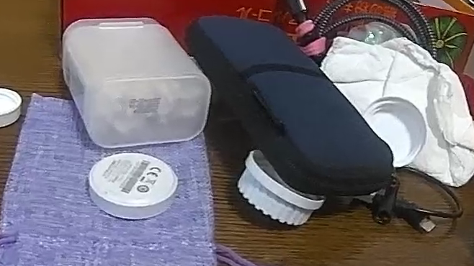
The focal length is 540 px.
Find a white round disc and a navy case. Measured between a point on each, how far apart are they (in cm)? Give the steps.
White round disc: pixel (135, 185), depth ≈ 24.3 cm
Navy case: pixel (290, 111), depth ≈ 24.5 cm
Offset across the image ≈ 7.9 cm
Depth offset = 24.5 − 24.3 = 0.2 cm
Distance = √(offset across the image² + depth offset²) = √(7.9² + 0.2²) = 7.9 cm
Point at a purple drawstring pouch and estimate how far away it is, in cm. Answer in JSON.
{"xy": [103, 223], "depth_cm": 23.0}
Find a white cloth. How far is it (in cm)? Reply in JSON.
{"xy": [409, 97], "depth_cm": 30.8}
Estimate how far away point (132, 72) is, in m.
0.268
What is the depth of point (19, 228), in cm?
21.7
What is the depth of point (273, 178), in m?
0.233
